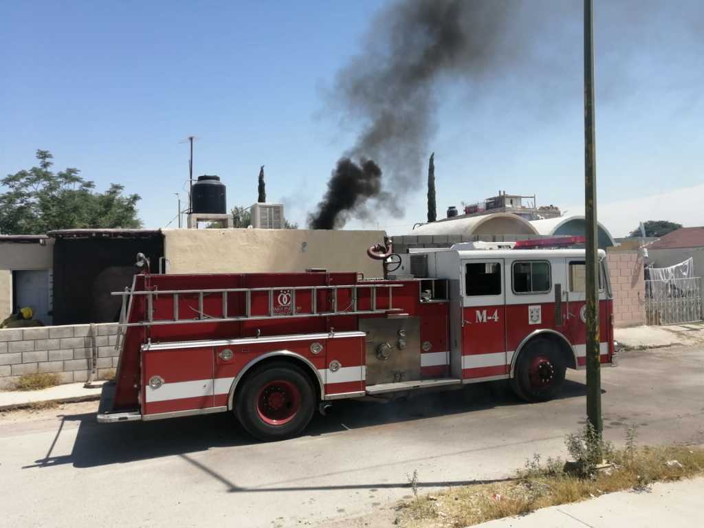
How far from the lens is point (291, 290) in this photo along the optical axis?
7148 mm

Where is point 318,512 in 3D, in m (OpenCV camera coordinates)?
(-0.31, 2.28, 4.91)

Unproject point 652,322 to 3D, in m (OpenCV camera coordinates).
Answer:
(9.25, 1.81, 16.47)

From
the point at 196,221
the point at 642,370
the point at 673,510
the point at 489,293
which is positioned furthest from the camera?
the point at 196,221

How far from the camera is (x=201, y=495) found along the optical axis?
5340 millimetres

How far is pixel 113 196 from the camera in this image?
32219 millimetres

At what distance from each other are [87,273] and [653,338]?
15.0 metres

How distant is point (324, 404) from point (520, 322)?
337cm

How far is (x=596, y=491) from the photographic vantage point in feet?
16.3

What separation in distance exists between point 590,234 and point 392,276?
393 centimetres

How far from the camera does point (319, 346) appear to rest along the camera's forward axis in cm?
720

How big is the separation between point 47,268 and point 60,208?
64.3 feet

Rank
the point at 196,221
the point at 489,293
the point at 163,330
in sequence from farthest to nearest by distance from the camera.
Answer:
1. the point at 196,221
2. the point at 489,293
3. the point at 163,330

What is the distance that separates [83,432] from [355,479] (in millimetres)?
4219

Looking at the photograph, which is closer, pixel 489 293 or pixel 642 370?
pixel 489 293

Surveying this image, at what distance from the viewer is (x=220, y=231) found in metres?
12.6

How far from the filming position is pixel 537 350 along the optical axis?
8.67m

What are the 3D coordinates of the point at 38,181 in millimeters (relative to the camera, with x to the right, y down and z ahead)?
(-17870, -4678, 30422)

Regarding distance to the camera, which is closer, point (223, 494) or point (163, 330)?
point (223, 494)

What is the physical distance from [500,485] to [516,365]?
136 inches

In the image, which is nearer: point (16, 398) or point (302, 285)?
point (302, 285)

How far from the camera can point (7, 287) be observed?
498 inches

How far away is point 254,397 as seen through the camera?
684cm
